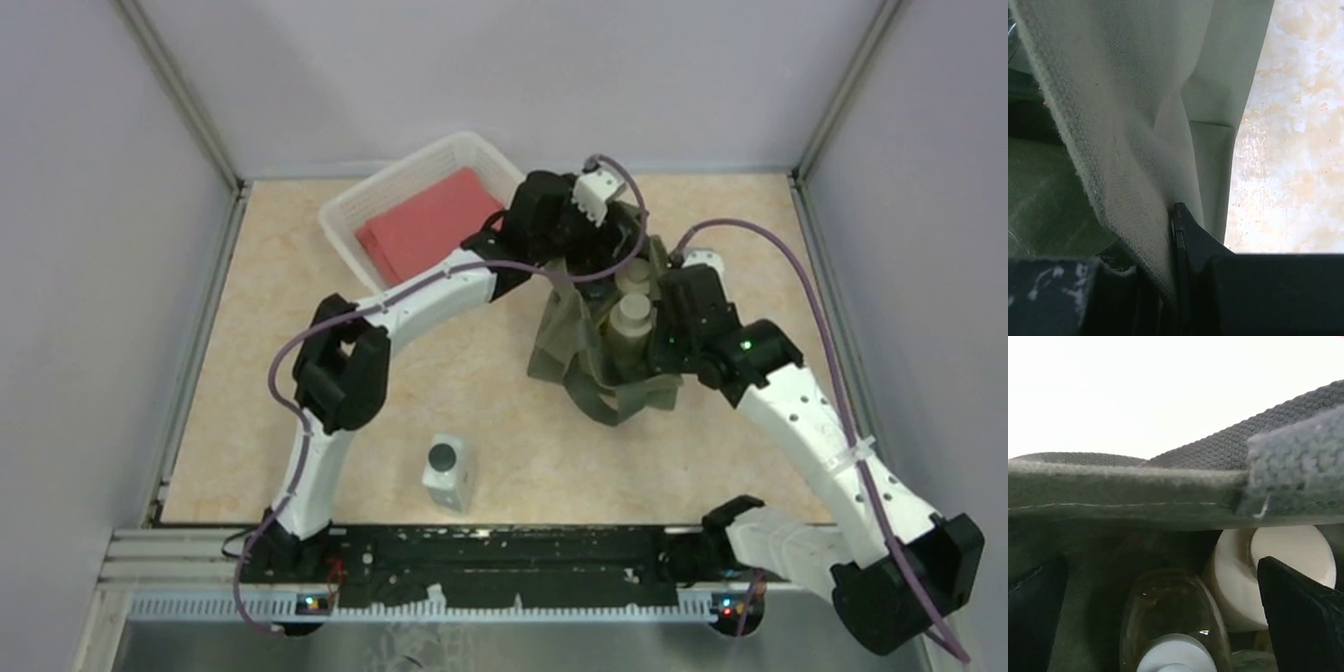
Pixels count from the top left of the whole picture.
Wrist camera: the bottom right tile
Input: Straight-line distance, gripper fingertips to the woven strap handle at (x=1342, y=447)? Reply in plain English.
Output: The Euclidean distance from the gripper fingertips to the woven strap handle at (x=1342, y=447) is 9.6 centimetres.
